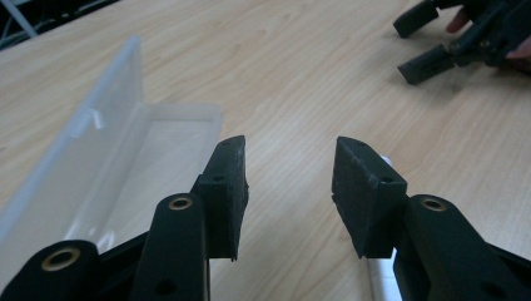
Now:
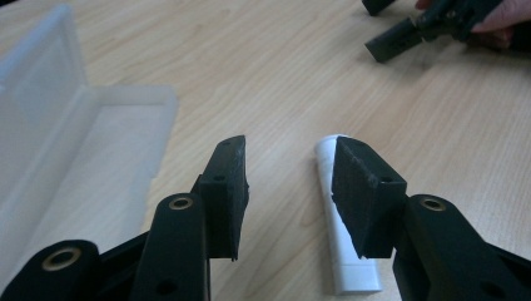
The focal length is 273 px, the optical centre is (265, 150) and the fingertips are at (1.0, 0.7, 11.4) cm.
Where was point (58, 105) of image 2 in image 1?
[120, 122]
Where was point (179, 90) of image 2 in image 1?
[222, 108]
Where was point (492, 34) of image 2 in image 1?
[525, 59]
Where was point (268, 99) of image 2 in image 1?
[305, 118]
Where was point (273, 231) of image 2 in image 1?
[315, 243]
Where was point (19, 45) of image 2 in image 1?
[102, 74]
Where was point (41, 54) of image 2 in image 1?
[116, 80]
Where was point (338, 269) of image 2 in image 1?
[379, 281]
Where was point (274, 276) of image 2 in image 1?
[317, 285]
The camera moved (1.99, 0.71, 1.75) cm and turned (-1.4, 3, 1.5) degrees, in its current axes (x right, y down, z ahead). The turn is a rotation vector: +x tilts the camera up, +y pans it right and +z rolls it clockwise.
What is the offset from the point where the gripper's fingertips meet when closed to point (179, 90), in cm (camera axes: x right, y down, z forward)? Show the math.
Same point in image 1: (222, 108)
Lens distortion: small
Corrected for the turn = (222, 108) rotated by (1.4, -3, -1.5) degrees = (206, 102)
Disparity in x = 206 − 179 = 27 px
Pixels from centre = 206 − 265 = -59 px
Depth = (focal length × move right − pixels from centre × move ahead) / disparity = (273 × 1.99 − (-59) × 1.75) / 27 = (543.27 − (-103.25)) / 27 = 646.52 / 27 = 23.9 cm
Right of the camera = (x − centre x) × depth / focal length = (179 − 265) × 23.9 / 273 = -7.5 cm
Down from the camera = (y − centre y) × depth / focal length = (90 − 150) × 23.9 / 273 = -5.3 cm
From the fingertips = (right, down, depth) − fingertips = (-7.5, -5.3, 23.9) − (1.0, 0.7, 11.4) = (-8.5, -6.0, 12.5) cm
Between the fingers? no
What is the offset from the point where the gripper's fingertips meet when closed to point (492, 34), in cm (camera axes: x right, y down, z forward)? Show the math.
Same point in image 1: (525, 59)
Lens distortion: small
Corrected for the turn = (525, 59) rotated by (1.4, -3, -1.5) degrees = (499, 50)
Disparity in y = 50 − 34 = 16 px
Pixels from centre = 50 − 150 = -100 px
Depth = (focal length × move down − pixels from centre × move ahead) / disparity = (273 × 0.71 − (-100) × 1.75) / 16 = (193.83 − (-175)) / 16 = 368.83 / 16 = 23.1 cm
Right of the camera ≈ 19.4 cm
Down from the camera ≈ -9.9 cm
From the fingertips = (right, down, depth) − fingertips = (19.4, -9.9, 23.1) − (1.0, 0.7, 11.4) = (18.4, -10.6, 11.7) cm
Between the fingers? no
